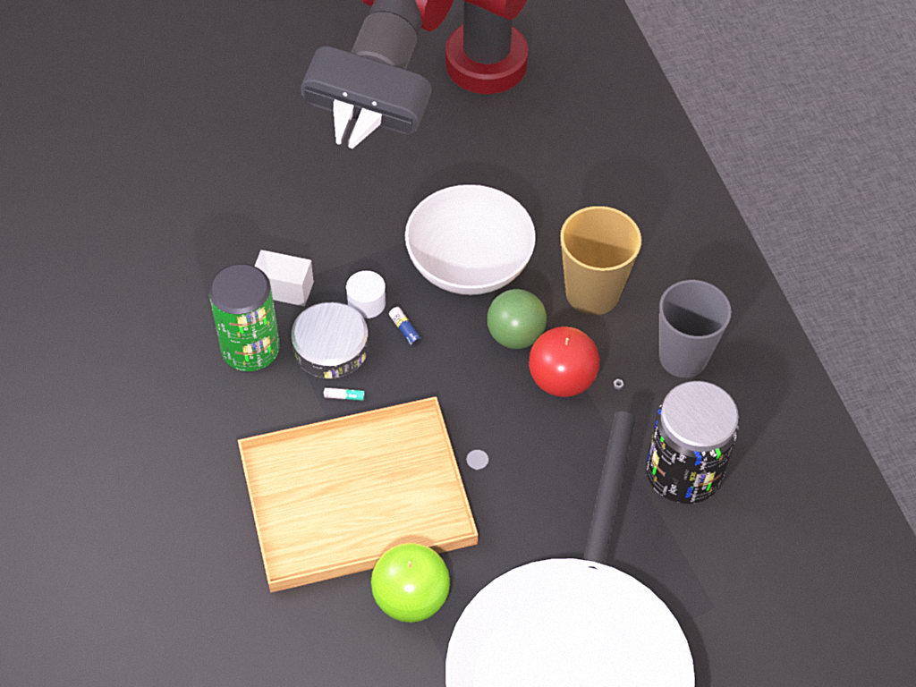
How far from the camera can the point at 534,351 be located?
168.0 centimetres

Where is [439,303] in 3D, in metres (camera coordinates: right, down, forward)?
(-0.021, -0.046, 1.779)

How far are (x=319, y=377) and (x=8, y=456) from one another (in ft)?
1.137

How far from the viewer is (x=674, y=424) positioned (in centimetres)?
154.8

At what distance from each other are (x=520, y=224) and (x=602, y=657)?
1.736 feet

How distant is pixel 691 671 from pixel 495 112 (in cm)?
78.1

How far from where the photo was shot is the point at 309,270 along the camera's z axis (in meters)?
1.758

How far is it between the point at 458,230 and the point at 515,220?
0.071 metres

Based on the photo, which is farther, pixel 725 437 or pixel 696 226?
pixel 696 226

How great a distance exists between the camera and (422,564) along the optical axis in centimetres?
151.9

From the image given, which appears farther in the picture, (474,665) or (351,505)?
(351,505)

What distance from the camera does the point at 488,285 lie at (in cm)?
173.0

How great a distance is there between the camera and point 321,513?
5.330 feet

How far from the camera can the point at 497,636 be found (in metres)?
1.549

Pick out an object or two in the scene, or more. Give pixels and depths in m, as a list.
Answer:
- ball (516,318): 1.694 m
- cup (599,249): 1.773 m

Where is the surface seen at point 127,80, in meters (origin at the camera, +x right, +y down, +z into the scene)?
(-0.422, -0.335, 1.964)

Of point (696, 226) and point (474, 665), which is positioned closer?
point (474, 665)

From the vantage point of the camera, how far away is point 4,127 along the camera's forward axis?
1919mm
